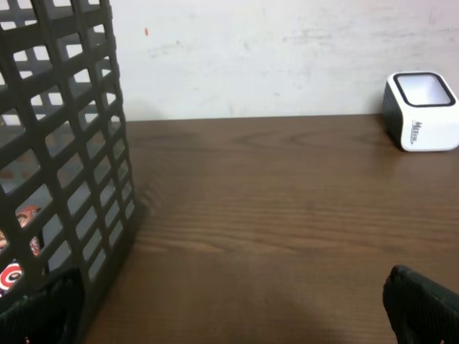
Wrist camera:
Quick check: fingertips to the grey basket at (26, 139), along the approach axis, how far? No need to be exact. Answer in a sentence. Answer: In the gripper's forward direction, the gap from the tips to the grey basket at (26, 139) measures 0.08 meters.
Measure the sideways offset of the grey basket at (26, 139) from the jaws. No need to be exact. Answer in a sentence. Answer: In the left-right direction, the grey basket at (26, 139) is displaced from the claw by 0.10 meters to the left.
